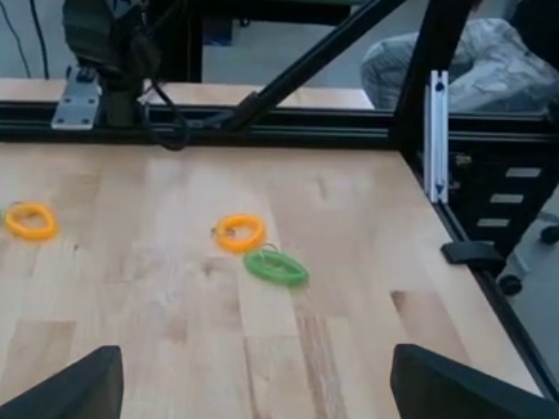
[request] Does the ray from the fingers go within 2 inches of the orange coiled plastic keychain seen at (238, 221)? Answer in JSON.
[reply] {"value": false}
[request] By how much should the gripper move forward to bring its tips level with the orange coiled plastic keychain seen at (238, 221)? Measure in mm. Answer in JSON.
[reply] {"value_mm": 403}
